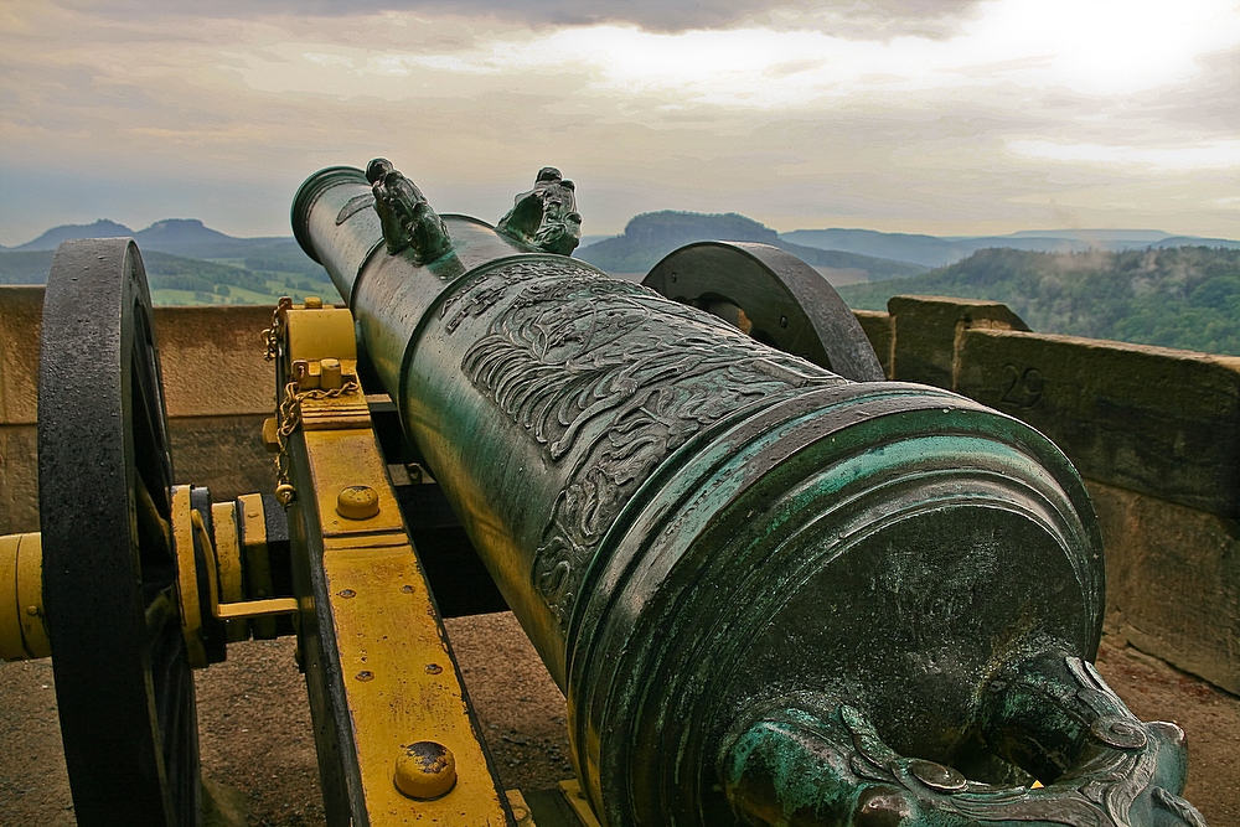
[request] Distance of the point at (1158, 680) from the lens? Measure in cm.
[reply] 477 cm
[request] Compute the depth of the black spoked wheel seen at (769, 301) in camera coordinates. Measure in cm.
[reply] 419 cm
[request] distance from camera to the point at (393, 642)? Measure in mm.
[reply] 3100 mm
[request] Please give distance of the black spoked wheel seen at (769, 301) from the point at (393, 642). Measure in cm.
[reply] 154 cm
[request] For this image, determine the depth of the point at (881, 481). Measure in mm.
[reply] 2552 mm
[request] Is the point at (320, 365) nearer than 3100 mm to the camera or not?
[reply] no
